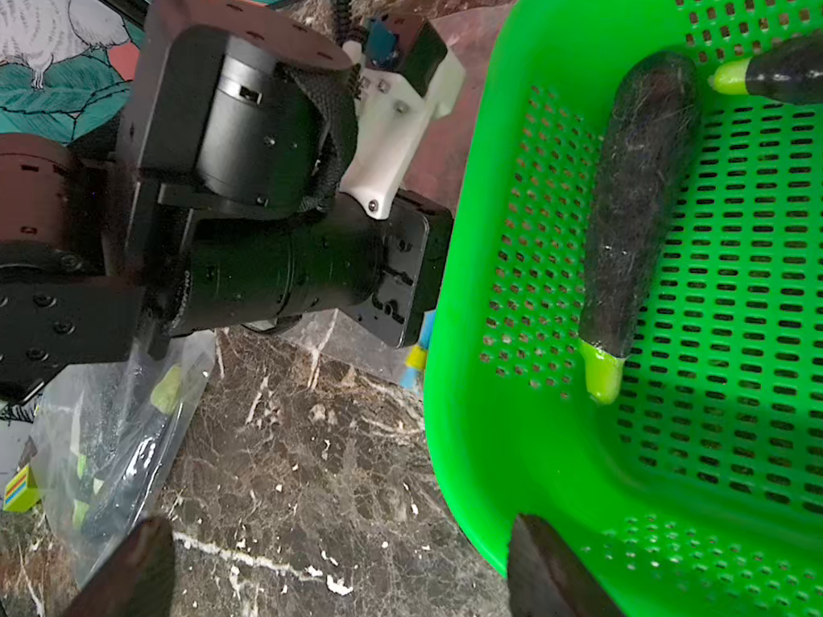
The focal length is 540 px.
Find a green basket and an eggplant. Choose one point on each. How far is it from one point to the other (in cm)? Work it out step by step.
Green basket: pixel (800, 447), depth ~ 21.6 cm
Eggplant: pixel (655, 114), depth ~ 26.0 cm
Difference across the image ~ 13.6 cm
Depth difference = 26.0 - 21.6 = 4.4 cm
Straight-line distance = sqrt(difference across the image**2 + depth difference**2) = sqrt(13.6**2 + 4.4**2) = 14.3 cm
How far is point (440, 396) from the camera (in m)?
0.227
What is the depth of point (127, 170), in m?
0.168
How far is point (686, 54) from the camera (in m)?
0.276
